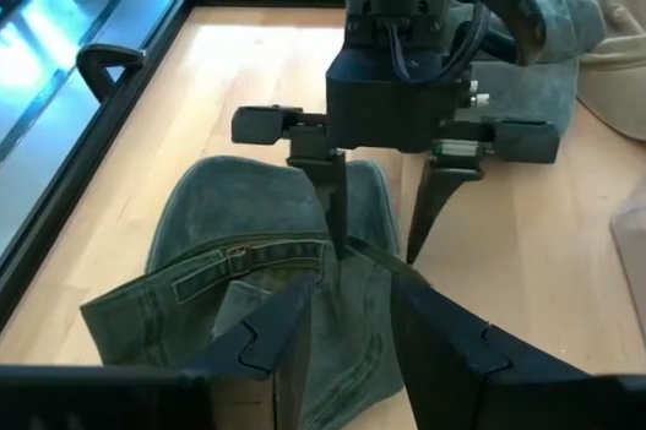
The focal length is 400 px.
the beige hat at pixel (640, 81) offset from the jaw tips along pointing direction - 0.280 metres
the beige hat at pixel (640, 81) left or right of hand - right
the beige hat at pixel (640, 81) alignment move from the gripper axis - 0.281 metres to the right; 0.056 metres up
